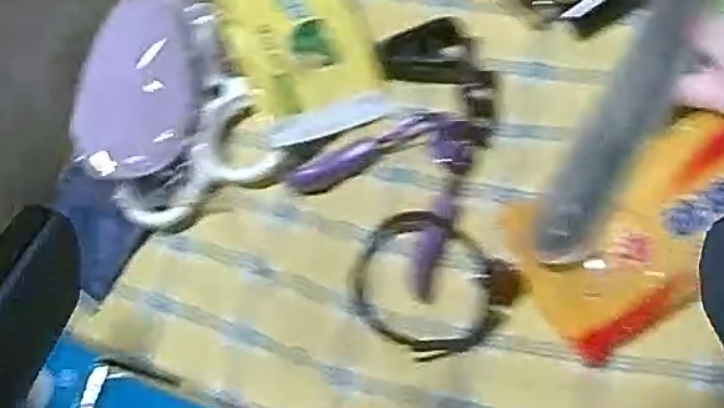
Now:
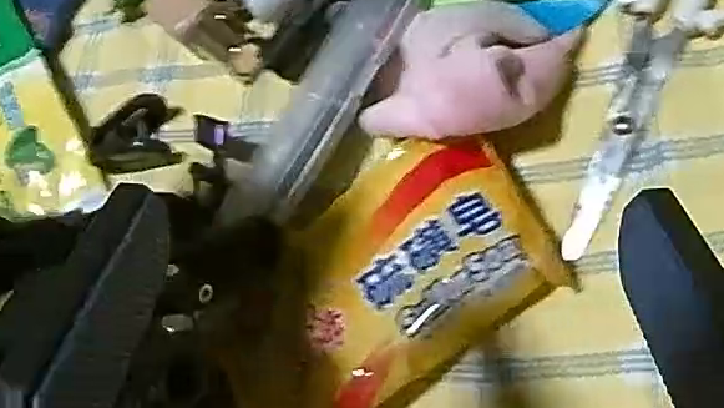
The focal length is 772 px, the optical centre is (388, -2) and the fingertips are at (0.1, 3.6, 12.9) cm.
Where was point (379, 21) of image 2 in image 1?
[687, 13]
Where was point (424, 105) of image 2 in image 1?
out of view
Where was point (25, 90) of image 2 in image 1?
out of view
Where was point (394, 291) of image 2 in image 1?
[690, 225]
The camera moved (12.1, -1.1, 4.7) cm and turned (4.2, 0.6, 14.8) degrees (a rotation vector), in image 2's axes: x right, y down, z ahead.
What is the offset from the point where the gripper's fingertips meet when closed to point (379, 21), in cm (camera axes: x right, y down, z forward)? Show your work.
Same point in image 1: (687, 13)
Lens distortion: large, but it has little effect on this depth
Corrected for the turn = (687, 13) rotated by (-4.2, -0.6, -14.8) degrees = (679, -7)
Parallax in x = 679 − 379 = 300 px
Pixels from centre = 679 − 388 = 291 px
Depth = (focal length × move right − pixels from centre × move ahead) ÷ parallax = (772 × 12.1 − 291 × 4.7) ÷ 300 = (9341.2 − 1367.7) ÷ 300 = 7973.5 ÷ 300 = 26.6 cm
Right of the camera = (x − centre x) × depth ÷ focal length = (379 − 388) × 26.6 ÷ 772 = -0.3 cm
Down from the camera = (y − centre y) × depth ÷ focal length = (21 − (-2)) × 26.6 ÷ 772 = 0.8 cm
From the fingertips = (right, down, depth) − fingertips = (-0.3, 0.8, 26.6) − (0.1, 3.6, 12.9) = (-0.4, -2.8, 13.7) cm
Between the fingers? no
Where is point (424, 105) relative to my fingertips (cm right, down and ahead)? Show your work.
Same point in image 1: out of view, so can't triangulate
Depth by eye ≈ 21.9 cm
Right of the camera = (x − centre x) × depth ÷ focal length = (424 − 388) × 21.9 ÷ 772 = 1.0 cm
Down from the camera = (y − centre y) × depth ÷ focal length = (105 − (-2)) × 21.9 ÷ 772 = 3.0 cm
From the fingertips = (right, down, depth) − fingertips = (1.0, 3.0, 21.9) − (0.1, 3.6, 12.9) = (0.9, -0.6, 9.0) cm
Between the fingers? no
